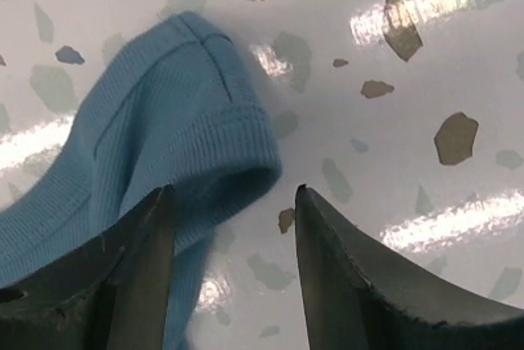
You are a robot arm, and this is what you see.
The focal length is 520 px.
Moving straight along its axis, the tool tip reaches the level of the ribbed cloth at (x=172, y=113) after 4 cm.
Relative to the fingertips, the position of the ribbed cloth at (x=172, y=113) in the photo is higher.
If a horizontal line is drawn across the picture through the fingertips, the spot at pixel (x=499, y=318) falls below it.
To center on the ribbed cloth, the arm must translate left.
